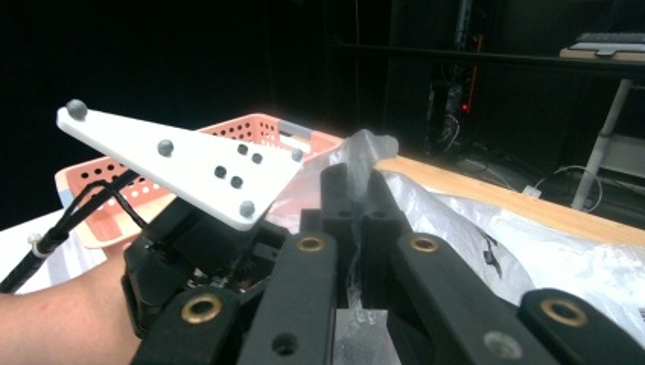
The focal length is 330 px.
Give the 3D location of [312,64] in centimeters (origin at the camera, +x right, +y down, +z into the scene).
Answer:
(-4.0, -50.8, 142.6)

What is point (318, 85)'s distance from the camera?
1458 millimetres

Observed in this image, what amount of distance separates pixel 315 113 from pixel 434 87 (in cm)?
74.0

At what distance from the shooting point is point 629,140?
49.84 inches

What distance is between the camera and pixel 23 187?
0.86m

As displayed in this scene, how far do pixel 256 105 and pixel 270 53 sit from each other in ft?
0.71

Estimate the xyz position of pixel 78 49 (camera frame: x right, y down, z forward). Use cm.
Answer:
(-64.4, -35.2, 86.7)

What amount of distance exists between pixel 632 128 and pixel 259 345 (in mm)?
1715

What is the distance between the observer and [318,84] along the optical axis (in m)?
1.46

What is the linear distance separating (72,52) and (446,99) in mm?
1681

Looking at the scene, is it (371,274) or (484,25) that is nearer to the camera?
(371,274)

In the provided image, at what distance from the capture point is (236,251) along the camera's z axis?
0.483 feet

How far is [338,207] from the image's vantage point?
0.281 feet

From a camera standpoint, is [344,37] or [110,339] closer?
[110,339]

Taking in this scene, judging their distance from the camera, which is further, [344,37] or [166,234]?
[344,37]

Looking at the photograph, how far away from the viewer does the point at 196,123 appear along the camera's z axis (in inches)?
46.87

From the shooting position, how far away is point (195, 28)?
1.09 meters
